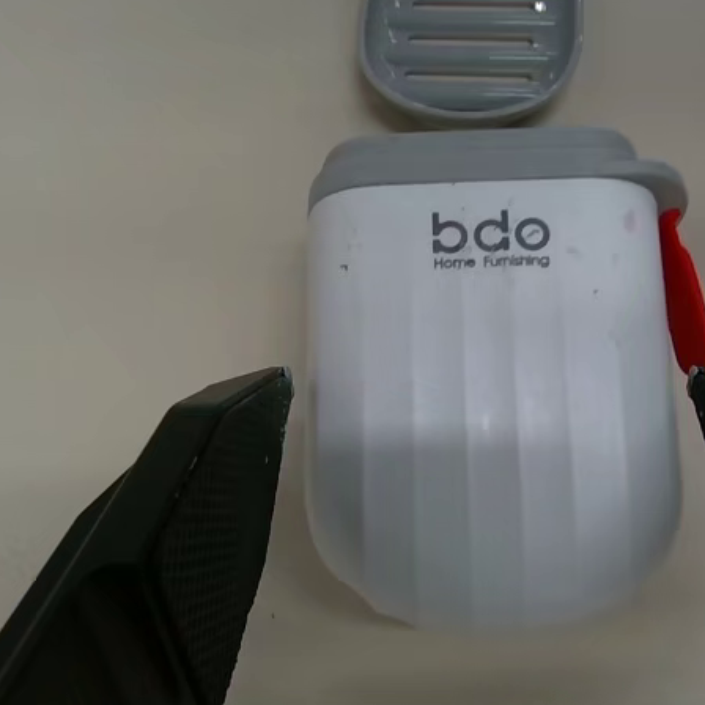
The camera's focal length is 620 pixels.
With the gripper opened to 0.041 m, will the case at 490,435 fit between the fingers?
nope

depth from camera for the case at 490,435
9.4 cm

